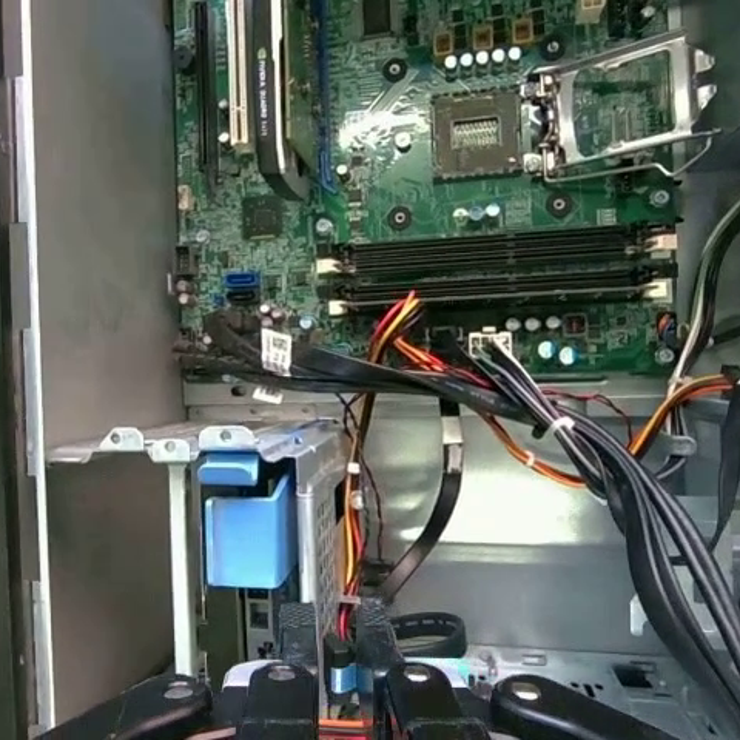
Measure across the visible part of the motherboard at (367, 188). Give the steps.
Real size ≈ 24.3 cm
Opposite edges: (178, 188), (677, 188)
Apparent size = 677 − 178 = 499 px
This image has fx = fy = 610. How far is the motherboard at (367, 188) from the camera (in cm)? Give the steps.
Depth = focal length × real size / apparent size = 610 × 24.3 / 499 = 29.7 cm
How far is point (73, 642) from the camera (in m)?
0.229
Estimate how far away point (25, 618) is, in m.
0.183
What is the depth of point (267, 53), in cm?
24.9
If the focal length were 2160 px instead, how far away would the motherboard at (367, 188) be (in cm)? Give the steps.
Depth = focal length × real size / apparent size = 2160 × 24.3 / 499 = 105.2 cm
